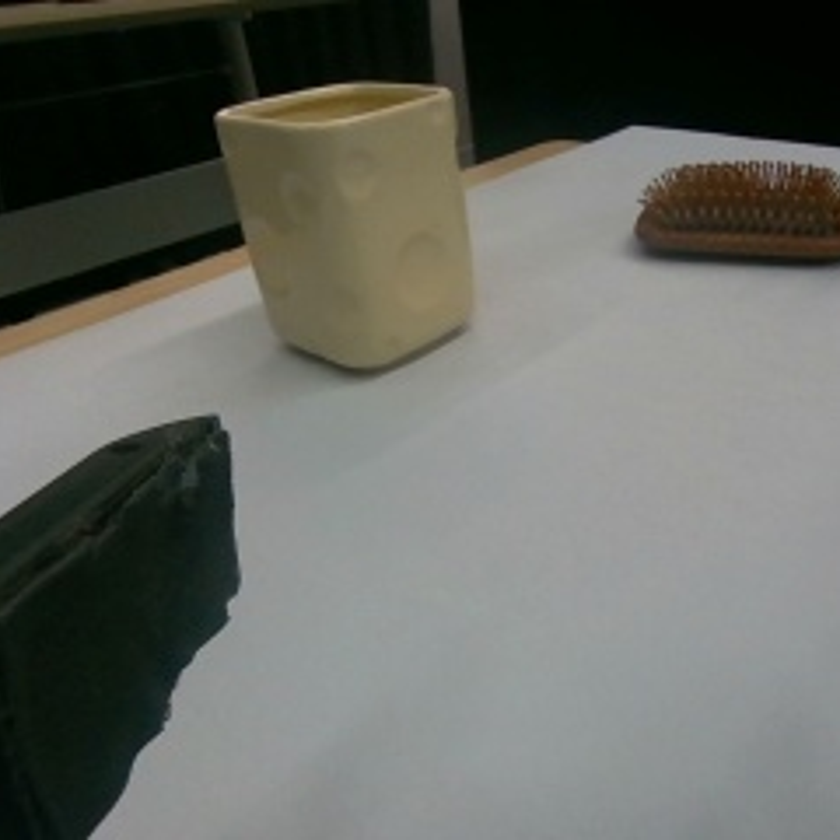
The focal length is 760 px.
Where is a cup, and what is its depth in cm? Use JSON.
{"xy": [351, 218], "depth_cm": 30.3}
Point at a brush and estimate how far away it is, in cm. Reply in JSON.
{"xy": [771, 211], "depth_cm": 41.3}
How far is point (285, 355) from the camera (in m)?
0.369
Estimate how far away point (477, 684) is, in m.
0.198
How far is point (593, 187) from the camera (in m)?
0.577
